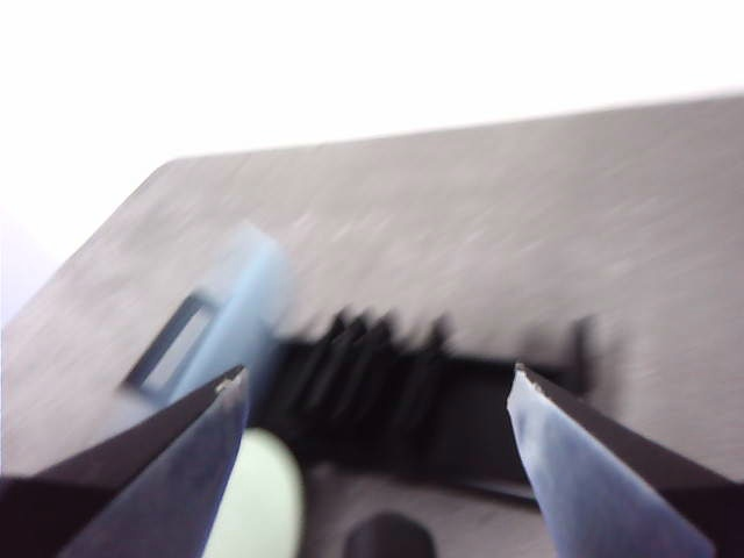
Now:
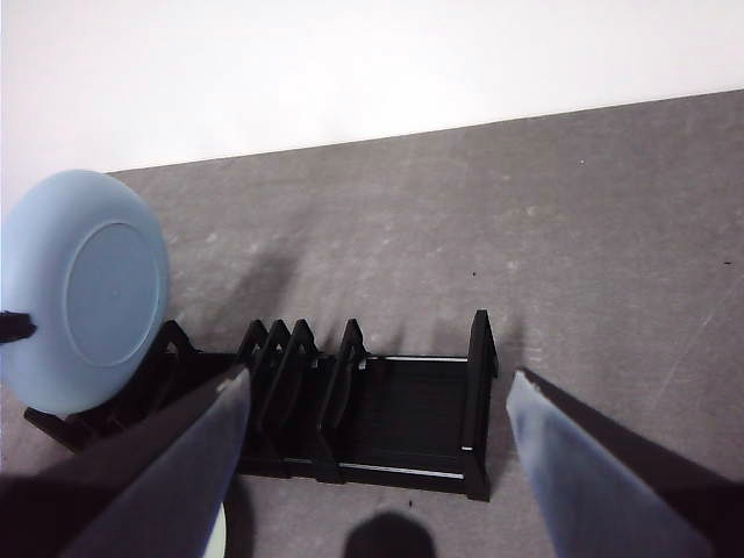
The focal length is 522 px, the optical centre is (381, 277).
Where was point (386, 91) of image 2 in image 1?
[485, 75]
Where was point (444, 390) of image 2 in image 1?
hidden
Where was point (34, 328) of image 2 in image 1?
moved
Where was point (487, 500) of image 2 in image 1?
hidden
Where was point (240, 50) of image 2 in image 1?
[336, 33]
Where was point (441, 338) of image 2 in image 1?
[531, 343]
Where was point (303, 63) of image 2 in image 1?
[400, 46]
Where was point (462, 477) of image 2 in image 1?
hidden
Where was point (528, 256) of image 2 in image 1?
[636, 259]
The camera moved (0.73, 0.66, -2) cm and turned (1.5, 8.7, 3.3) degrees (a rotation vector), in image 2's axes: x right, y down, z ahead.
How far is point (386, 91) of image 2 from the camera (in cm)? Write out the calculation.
Same point in image 1: (485, 75)
Lens distortion: small
With the camera's turn undone = (485, 75) rotated by (-1.5, -8.7, -3.3) degrees = (393, 91)
Parallax in x = 393 - 386 = 7 px, too small to triangulate
Depth by eye ~ 74.1 cm
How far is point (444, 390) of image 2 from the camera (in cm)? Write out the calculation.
Same point in image 1: hidden, so can't triangulate
Depth by eye ~ 45.4 cm
